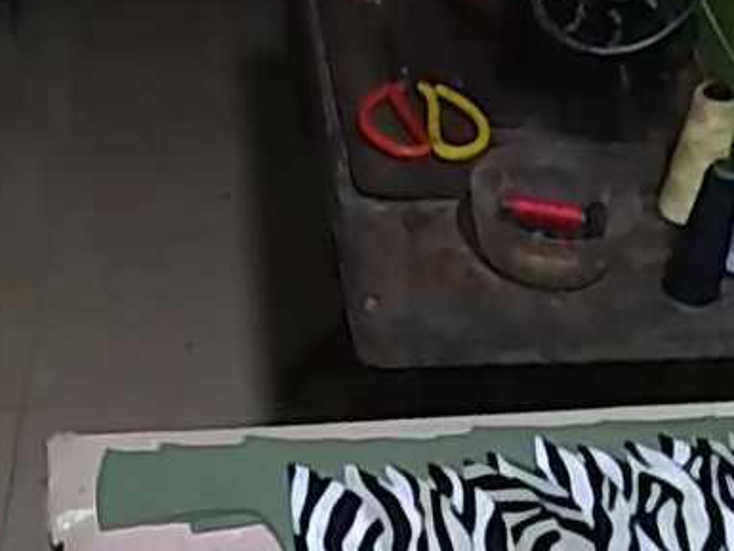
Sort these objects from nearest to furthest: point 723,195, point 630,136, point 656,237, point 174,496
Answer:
point 174,496, point 723,195, point 656,237, point 630,136

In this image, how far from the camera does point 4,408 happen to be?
1.61m

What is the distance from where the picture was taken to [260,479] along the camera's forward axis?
69.0cm

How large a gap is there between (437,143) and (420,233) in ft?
0.28

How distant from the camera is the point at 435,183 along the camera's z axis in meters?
0.95

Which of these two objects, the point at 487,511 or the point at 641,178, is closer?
the point at 487,511

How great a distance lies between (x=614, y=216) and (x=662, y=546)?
0.28 metres

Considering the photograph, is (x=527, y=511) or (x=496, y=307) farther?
(x=496, y=307)

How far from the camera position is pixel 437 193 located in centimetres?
95.4

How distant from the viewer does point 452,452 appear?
716mm

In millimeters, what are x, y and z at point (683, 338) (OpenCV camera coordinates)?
(228, 45, 868)

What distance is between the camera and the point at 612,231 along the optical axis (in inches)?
34.06

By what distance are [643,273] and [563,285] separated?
0.06 meters

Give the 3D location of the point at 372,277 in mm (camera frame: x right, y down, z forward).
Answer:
(4, 1, 903)

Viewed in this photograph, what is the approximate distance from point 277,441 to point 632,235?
0.32 m

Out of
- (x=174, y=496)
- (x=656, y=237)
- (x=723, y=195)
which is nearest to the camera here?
(x=174, y=496)

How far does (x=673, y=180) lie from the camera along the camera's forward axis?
0.94 meters

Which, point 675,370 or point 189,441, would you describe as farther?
point 675,370

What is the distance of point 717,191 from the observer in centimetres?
82.5

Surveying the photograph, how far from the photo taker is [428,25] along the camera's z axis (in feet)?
3.83

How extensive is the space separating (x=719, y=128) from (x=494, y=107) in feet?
0.66

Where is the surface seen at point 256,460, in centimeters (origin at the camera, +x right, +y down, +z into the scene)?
(-6.4, 10.7, 70.2)

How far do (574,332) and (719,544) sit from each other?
209 millimetres
